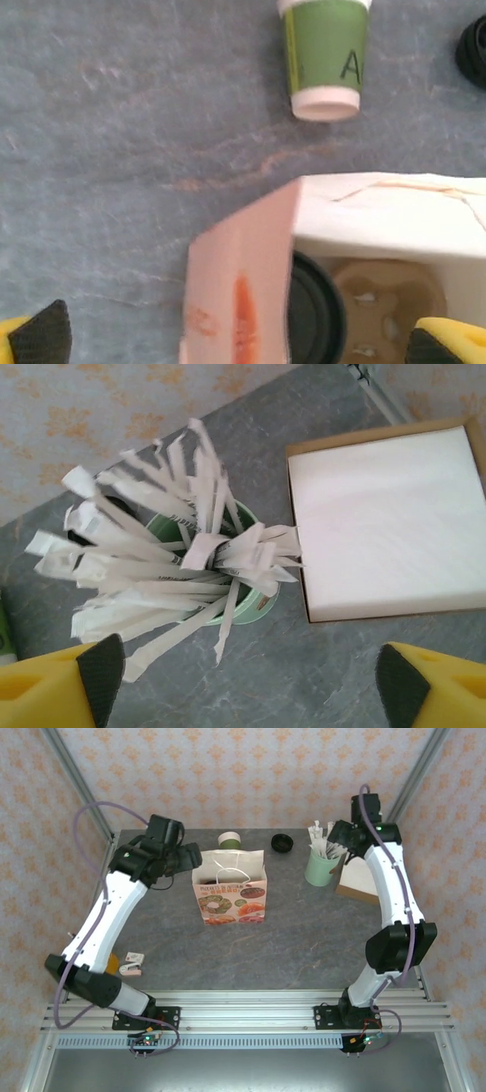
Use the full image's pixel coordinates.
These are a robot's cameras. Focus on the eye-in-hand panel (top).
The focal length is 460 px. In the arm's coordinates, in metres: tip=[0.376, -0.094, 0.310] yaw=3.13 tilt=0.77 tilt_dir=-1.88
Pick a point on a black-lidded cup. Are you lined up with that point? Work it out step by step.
Black-lidded cup: at (313, 327)
Where the gripper would land if it went straight down: (140, 310)
Error right in the image ≈ 0.090 m
Error up in the image ≈ -0.008 m
Image right, in the arm's axes = (cos(yaw), sin(yaw)) = (cos(3.13), sin(3.13)) = (-1.000, 0.012)
Image up, in the arm's axes = (-sin(yaw), cos(yaw)) = (-0.012, -1.000)
Move = error right × image right + error up × image up = 0.090 × (-1.000, 0.012) + (-0.008) × (-0.012, -1.000) = (-0.090, 0.009) m
Goal = tip + move = (0.376, -0.094) + (-0.090, 0.009) = (0.286, -0.085) m
Distance to move = √((-0.090)² + 0.009²) = 0.090 m
Lined up (within 0.02 m)? 0.090 ≥ 0.02, so no
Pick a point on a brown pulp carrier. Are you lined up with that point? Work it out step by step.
Brown pulp carrier: at (381, 327)
Where the gripper would land if it went straight down: (140, 310)
Error right in the image ≈ 0.210 m
Error up in the image ≈ -0.019 m
Image right, in the arm's axes = (cos(yaw), sin(yaw)) = (cos(3.13), sin(3.13)) = (-1.000, 0.012)
Image up, in the arm's axes = (-sin(yaw), cos(yaw)) = (-0.012, -1.000)
Move = error right × image right + error up × image up = 0.210 × (-1.000, 0.012) + (-0.019) × (-0.012, -1.000) = (-0.210, 0.022) m
Goal = tip + move = (0.376, -0.094) + (-0.210, 0.022) = (0.166, -0.072) m
Distance to move = √((-0.210)² + 0.022²) = 0.211 m
Lined up (within 0.02 m)? 0.211 ≥ 0.02, so no
